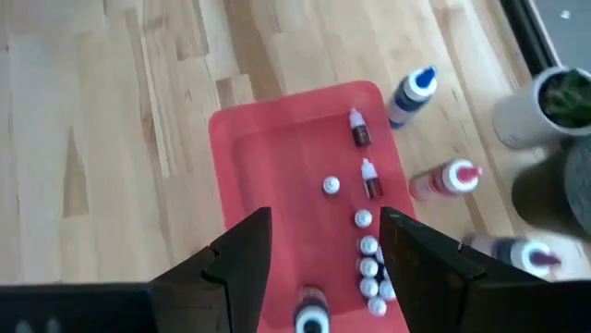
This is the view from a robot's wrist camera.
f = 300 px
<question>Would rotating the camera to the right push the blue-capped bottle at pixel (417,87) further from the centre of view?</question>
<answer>no</answer>
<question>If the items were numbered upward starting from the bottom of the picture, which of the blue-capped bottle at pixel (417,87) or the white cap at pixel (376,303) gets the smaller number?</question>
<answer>the white cap</answer>
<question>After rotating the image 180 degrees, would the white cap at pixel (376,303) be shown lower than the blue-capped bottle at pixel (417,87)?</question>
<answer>no</answer>
